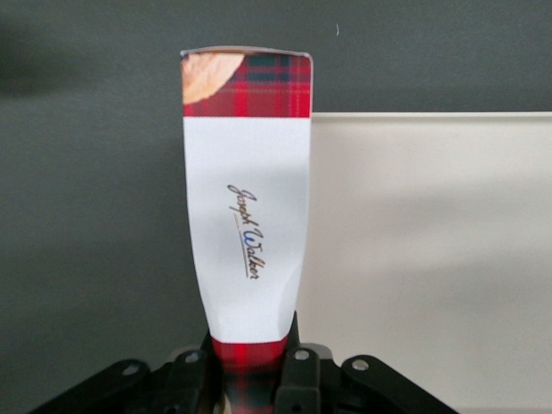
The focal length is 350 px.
Q1. i need the depth for the spot at pixel column 249, row 255
A1. 4.7 inches

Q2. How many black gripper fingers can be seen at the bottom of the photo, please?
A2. There are two black gripper fingers.

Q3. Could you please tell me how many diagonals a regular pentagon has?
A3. A regular pentagon has five diagonals.

Q4. I'm trying to figure out if the spot at pixel column 58, row 305 or the red cookie box at column 247, row 210 is closer to the camera. Which?
A4. the red cookie box at column 247, row 210

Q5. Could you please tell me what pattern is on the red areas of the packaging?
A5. Tartan plaid

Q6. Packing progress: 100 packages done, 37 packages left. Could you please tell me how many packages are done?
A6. 100 packages are done.

Q7. In three-dimensional space, how far apart are the spot at pixel column 128, row 243 and the spot at pixel column 533, row 93?
A7. 12.7 inches

Q8. Assess if the spot at pixel column 533, row 93 is at a larger distance from the camera than the spot at pixel column 296, row 216. True or false?
A8. true

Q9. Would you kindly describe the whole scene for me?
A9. A black gripper is holding a white and red package with a tartan design and a signature-style name on it. Behind it is a dark grey-green surface, with a pale, flat-looking object on the right.

